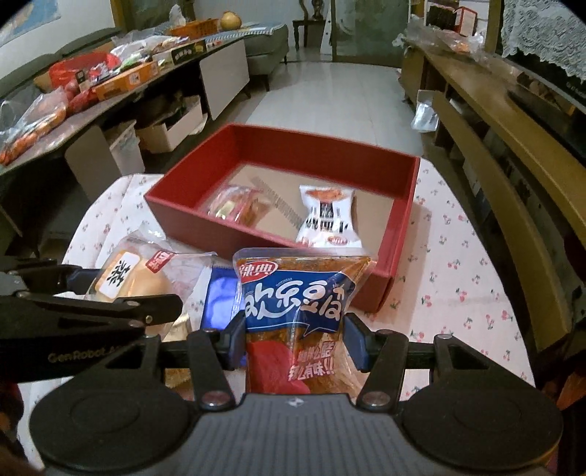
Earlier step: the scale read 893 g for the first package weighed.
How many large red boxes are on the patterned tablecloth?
One

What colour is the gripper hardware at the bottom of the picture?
Black

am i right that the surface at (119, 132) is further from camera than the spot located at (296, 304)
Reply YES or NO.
YES

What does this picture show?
A black gripper is at a table with a floral cloth, where several food packages lie in and around an open box, with cluttered benches on both sides of the room.

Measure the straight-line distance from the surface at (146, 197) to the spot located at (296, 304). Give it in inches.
9.9 inches

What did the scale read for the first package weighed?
893 g

